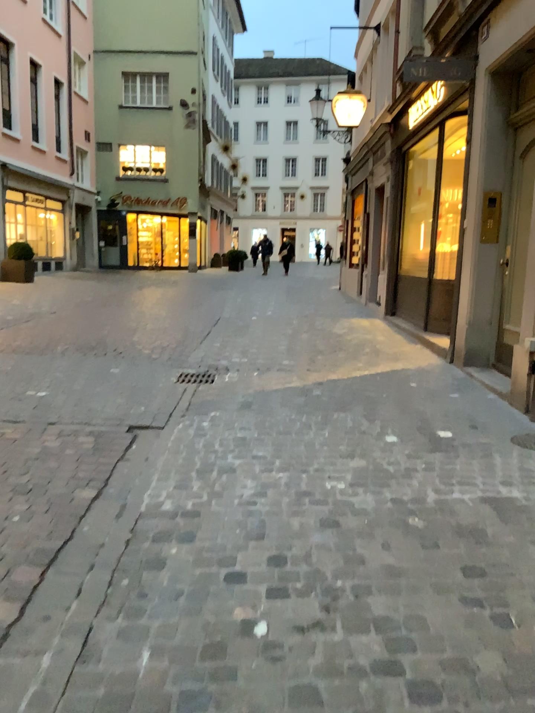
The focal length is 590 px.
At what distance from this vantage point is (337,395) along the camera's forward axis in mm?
4590

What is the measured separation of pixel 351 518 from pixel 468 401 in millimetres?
2147

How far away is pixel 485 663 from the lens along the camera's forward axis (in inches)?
69.5

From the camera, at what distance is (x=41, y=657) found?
1.78 meters

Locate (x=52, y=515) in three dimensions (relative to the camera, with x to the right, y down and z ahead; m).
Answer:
(-0.96, 0.75, 2.67)

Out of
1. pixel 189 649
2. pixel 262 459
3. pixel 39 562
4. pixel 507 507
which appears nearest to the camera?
pixel 189 649

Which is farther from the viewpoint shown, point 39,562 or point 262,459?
point 262,459

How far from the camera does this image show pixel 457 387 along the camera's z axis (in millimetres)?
4789

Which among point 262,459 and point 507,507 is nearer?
point 507,507

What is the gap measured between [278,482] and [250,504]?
30 centimetres

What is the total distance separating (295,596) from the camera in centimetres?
211

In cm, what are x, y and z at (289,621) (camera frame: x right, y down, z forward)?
(8, 90, 197)

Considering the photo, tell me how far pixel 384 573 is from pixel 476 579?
1.10 feet

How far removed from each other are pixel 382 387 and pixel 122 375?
208 cm

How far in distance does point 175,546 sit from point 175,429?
1.47 meters

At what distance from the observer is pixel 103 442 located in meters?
3.56

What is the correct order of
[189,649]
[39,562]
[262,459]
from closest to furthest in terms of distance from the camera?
1. [189,649]
2. [39,562]
3. [262,459]

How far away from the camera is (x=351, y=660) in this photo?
1.78 meters

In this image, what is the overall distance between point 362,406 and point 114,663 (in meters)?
2.90

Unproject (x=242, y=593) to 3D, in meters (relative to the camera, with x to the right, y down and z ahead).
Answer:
(-0.09, 0.87, 2.12)

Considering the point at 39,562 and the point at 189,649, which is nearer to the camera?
the point at 189,649

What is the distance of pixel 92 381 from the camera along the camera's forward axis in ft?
15.1

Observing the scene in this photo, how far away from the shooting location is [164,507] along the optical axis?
2775 millimetres
